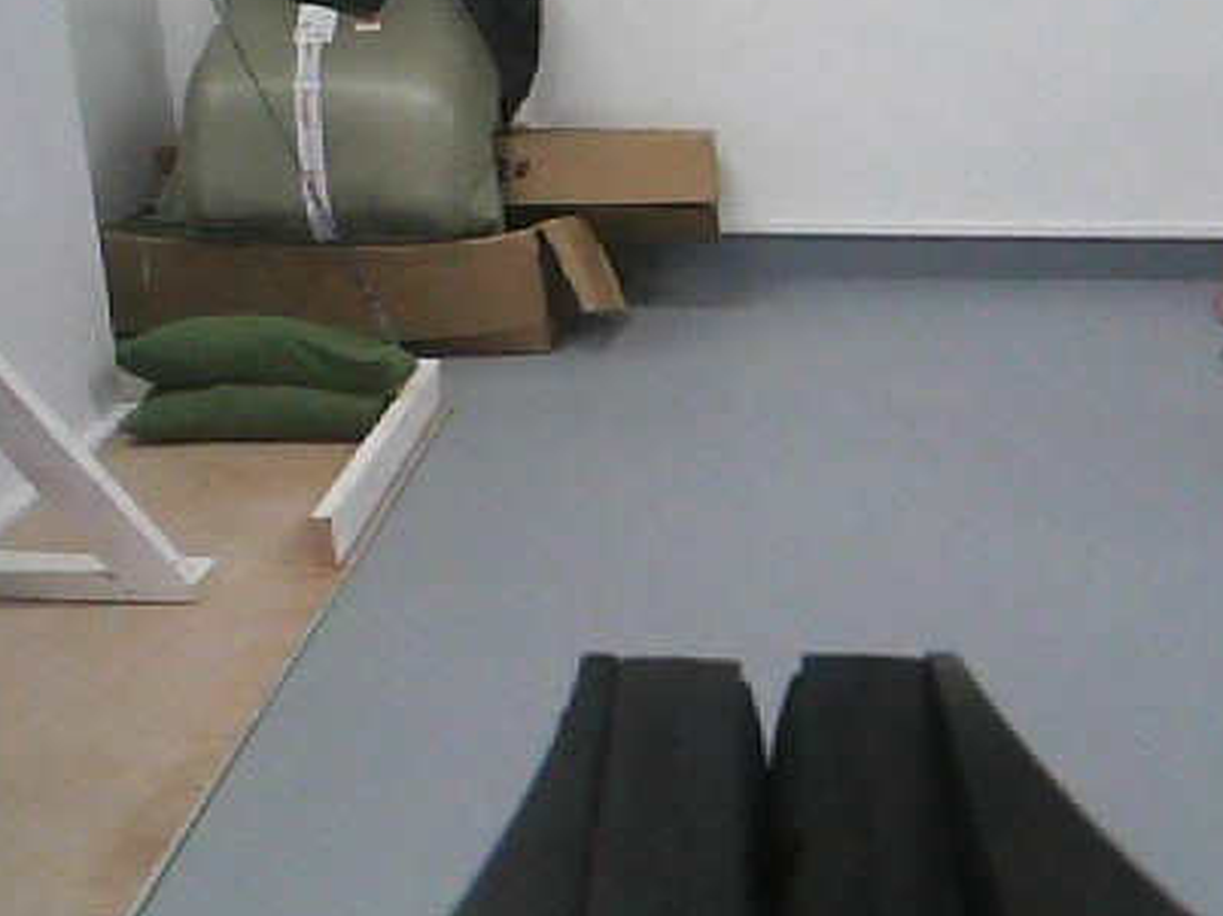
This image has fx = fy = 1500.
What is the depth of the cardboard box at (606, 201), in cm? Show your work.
Physical span: about 22.6 cm
Opposite edges: (606, 132), (606, 241)
Span in pixels = 241 - 132 = 109 px
Distance from the camera = focal length * physical span / span in pixels = 1500 * 22.6 / 109 = 311.0 cm
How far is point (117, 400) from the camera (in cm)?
258.2
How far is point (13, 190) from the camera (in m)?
2.239
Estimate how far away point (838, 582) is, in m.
2.061
